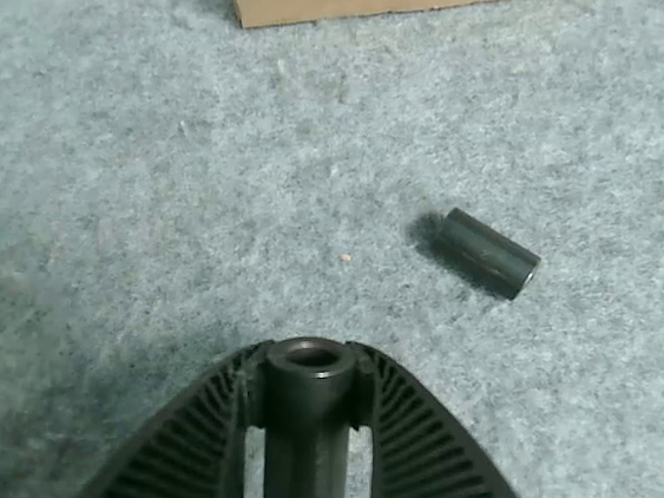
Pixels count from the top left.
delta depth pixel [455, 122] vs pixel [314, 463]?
Approx. 99mm.
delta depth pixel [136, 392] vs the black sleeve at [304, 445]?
Approx. 60mm.
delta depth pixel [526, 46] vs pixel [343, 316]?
Approx. 46mm.
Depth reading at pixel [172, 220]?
Approx. 197mm.
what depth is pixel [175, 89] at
Approx. 222mm.
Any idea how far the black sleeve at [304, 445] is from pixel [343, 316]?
Approx. 72mm.
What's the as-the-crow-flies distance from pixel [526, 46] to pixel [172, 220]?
Approx. 163mm.
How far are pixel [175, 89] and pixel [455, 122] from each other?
Approx. 116mm.
